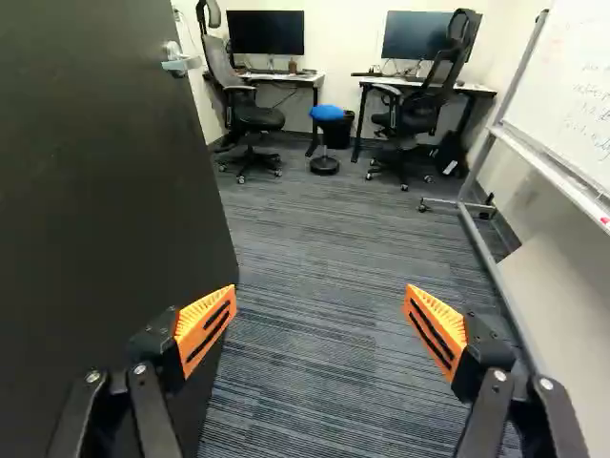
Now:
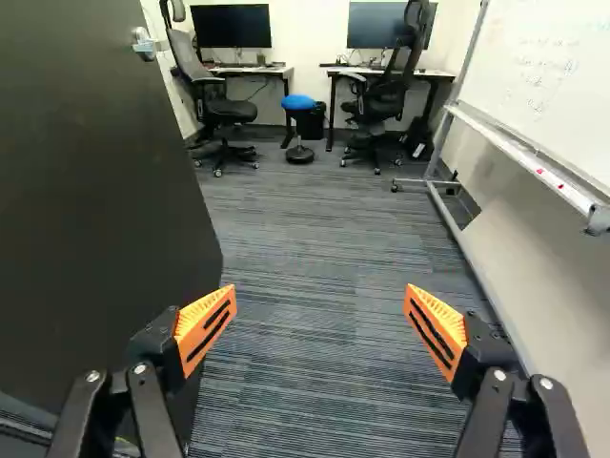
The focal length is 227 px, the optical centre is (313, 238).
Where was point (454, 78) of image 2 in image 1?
[495, 94]
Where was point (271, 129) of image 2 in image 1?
[297, 135]
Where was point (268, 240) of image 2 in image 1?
[286, 257]
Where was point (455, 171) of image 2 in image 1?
[490, 193]
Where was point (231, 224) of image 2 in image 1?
[249, 236]
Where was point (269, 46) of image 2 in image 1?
[301, 53]
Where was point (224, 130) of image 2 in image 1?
[250, 137]
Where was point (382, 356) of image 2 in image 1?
[404, 406]
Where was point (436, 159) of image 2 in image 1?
[471, 181]
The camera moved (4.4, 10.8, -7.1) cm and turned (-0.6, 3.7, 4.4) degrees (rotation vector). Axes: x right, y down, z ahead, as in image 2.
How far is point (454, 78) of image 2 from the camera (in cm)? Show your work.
In image 1: (495, 94)
Lens distortion: small
Corrected for the turn = (495, 94) rotated by (0.6, -3.7, -4.4) degrees = (462, 85)
Disparity in x = 462 - 454 = 8 px, too small to triangulate
Depth by eye ≈ 217.4 cm
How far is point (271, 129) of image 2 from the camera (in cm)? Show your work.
In image 1: (297, 135)
Lens distortion: small
Corrected for the turn = (297, 135) rotated by (0.6, -3.7, -4.4) degrees = (274, 133)
Disparity in y = 133 - 129 = 4 px, too small to triangulate
Depth by eye ≈ 324.1 cm
